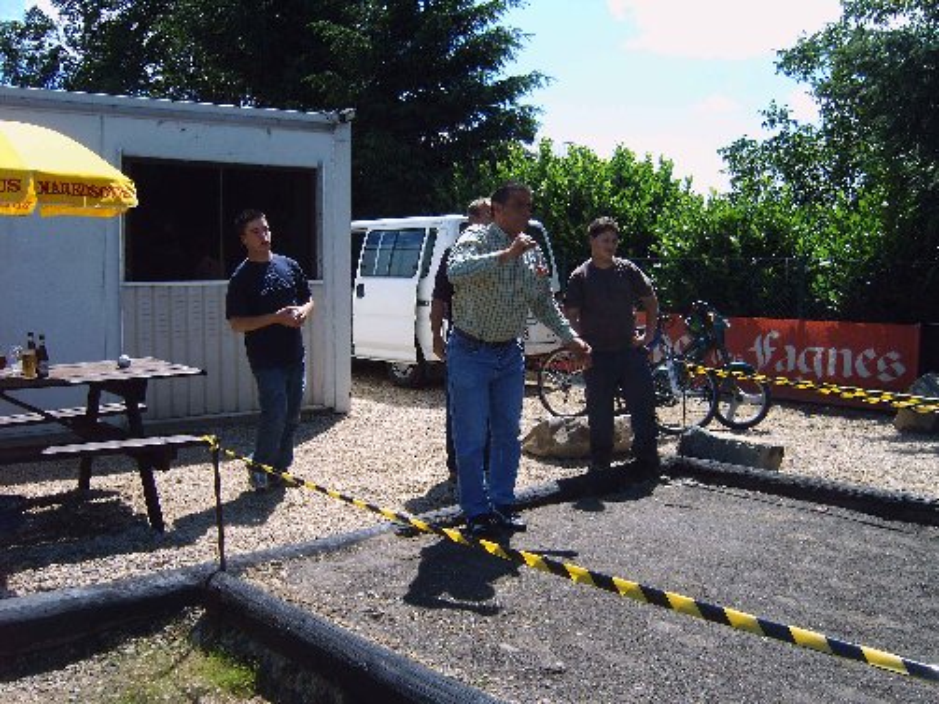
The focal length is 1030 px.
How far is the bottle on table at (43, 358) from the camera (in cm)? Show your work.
Opposite edges: (41, 333), (43, 378)
Real size: about 27.8 cm
Size in the image = sqrt((43 - 41)^2 + (378 - 333)^2) = 45 px
Depth = focal length * real size / size in the image = 1030 * 27.8 / 45 = 636.3 cm
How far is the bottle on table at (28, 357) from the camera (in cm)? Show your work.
Opposite edges: (28, 332), (30, 378)
Real size: about 27.8 cm
Size in the image = sqrt((30 - 28)^2 + (378 - 332)^2) = 46 px
Depth = focal length * real size / size in the image = 1030 * 27.8 / 46 = 622.5 cm
